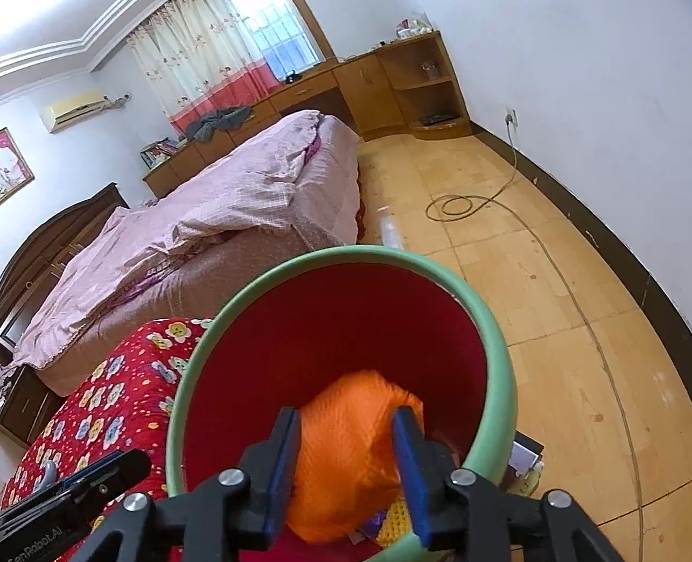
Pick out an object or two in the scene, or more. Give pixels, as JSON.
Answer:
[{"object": "orange mesh wad", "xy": [351, 462]}]

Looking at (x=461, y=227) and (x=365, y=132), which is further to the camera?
(x=365, y=132)

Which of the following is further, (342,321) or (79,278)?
(79,278)

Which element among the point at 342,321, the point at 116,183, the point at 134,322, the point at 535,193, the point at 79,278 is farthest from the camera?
the point at 116,183

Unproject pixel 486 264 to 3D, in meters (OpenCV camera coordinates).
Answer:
(0.475, -0.067, 1.056)

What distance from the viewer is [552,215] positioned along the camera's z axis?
110.8cm

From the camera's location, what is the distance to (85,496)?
89mm

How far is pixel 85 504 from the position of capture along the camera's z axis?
8.5 centimetres

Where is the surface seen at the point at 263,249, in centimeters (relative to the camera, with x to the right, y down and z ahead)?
(-20.4, -8.2, 80.7)

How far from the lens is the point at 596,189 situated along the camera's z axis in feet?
2.602

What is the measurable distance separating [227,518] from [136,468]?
0.128 m

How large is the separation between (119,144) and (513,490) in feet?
13.652

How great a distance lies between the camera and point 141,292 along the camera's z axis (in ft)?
3.092

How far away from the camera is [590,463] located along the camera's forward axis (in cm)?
45.9

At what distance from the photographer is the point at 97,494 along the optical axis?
0.100m

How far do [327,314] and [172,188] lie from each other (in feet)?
12.004

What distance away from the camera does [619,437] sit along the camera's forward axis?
462 mm

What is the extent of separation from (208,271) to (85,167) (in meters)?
2.870
